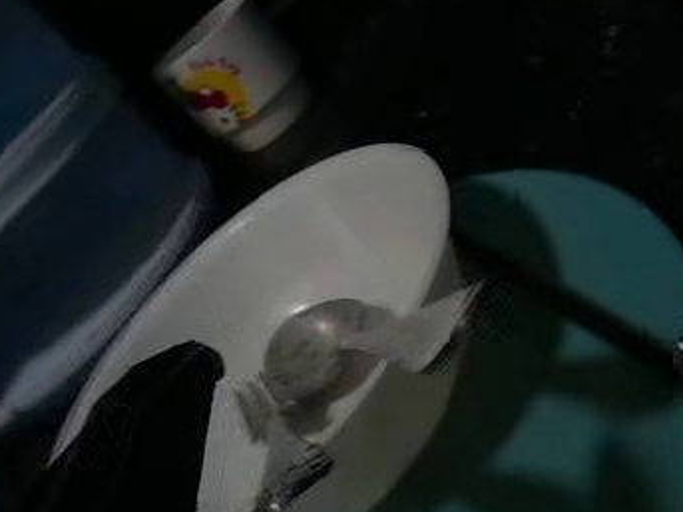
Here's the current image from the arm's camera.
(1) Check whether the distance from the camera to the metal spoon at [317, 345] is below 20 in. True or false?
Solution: true
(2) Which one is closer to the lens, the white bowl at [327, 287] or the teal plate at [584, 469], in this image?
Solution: I'd say the teal plate.
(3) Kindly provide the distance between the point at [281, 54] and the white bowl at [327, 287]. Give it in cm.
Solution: Just about 29.4 cm.
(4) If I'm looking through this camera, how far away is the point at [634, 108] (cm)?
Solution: 29.3 cm.
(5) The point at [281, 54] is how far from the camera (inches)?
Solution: I'd say 21.3 in.
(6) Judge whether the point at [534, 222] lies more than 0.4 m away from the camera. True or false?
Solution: false
